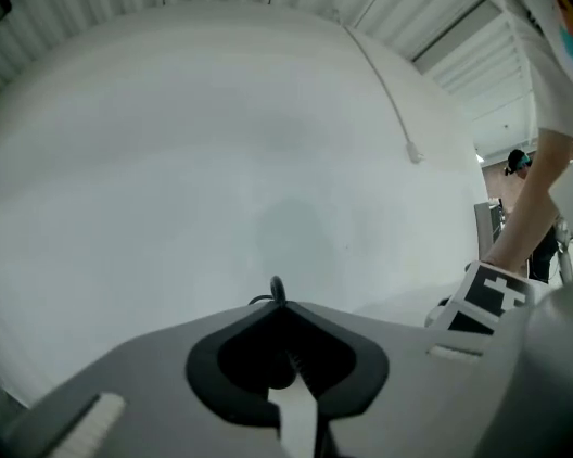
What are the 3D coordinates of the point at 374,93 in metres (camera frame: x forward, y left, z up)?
(0.632, -0.463, 0.687)

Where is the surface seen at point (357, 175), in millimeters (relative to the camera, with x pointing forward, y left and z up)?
(535, -251, 187)

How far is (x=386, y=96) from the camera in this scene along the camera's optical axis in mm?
663

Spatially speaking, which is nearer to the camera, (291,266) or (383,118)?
(291,266)

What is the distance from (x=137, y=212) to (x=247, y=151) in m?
0.350

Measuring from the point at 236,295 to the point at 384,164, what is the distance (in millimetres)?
706

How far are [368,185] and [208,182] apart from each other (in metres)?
0.523

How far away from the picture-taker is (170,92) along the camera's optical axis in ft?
1.223

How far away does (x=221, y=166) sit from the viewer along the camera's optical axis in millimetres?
411

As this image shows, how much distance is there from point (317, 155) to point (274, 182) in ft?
0.586

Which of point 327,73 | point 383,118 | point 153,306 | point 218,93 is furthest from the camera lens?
point 383,118

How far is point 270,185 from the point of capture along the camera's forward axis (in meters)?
0.446

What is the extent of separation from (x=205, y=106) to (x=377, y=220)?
2.264 ft

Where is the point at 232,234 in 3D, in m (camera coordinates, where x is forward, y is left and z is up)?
(0.408, 0.138, -0.016)

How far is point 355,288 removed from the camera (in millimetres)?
498

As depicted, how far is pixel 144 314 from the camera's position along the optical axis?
1.063ft

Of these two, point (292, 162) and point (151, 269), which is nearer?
point (151, 269)

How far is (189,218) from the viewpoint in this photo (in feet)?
1.245

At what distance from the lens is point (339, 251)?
1.607ft

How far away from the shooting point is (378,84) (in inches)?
25.97

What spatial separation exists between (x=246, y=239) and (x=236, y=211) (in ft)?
0.260

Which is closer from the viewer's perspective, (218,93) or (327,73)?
(218,93)

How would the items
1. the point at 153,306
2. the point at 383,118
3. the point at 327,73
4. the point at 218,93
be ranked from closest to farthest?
the point at 153,306 → the point at 218,93 → the point at 327,73 → the point at 383,118
